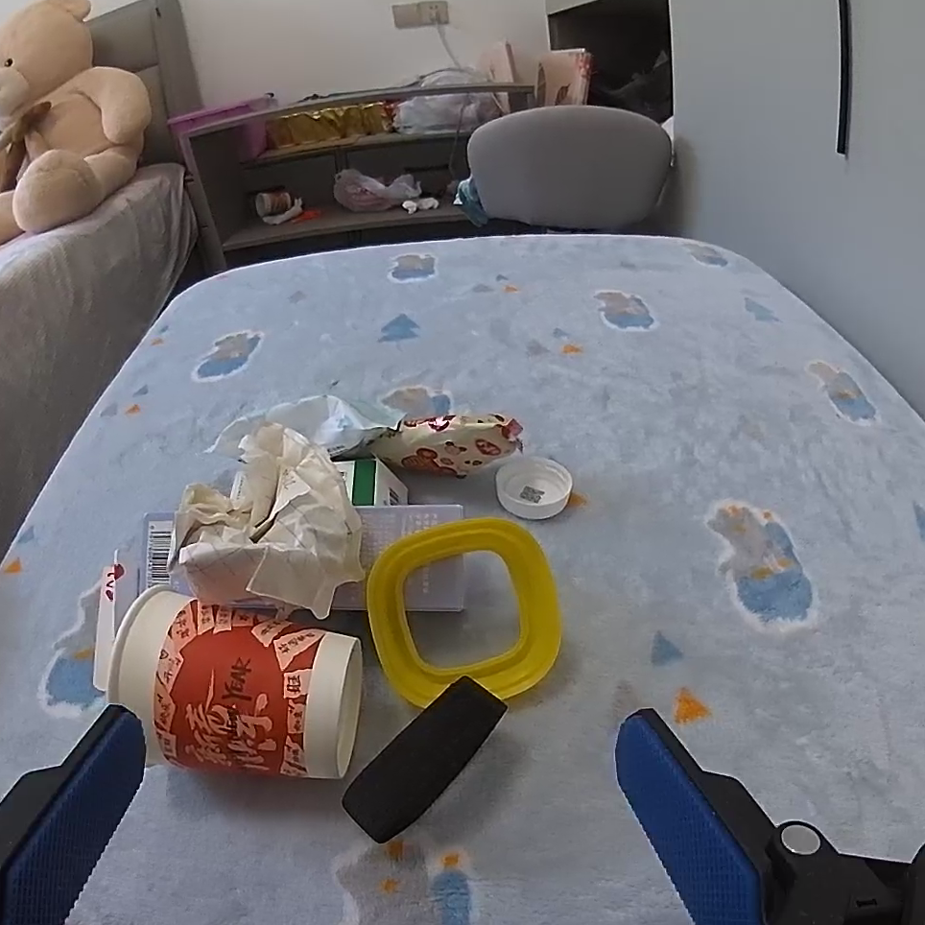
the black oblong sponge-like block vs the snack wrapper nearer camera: The black oblong sponge-like block.
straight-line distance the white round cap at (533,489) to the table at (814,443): 8.2 inches.
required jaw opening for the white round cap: 1.7 inches.
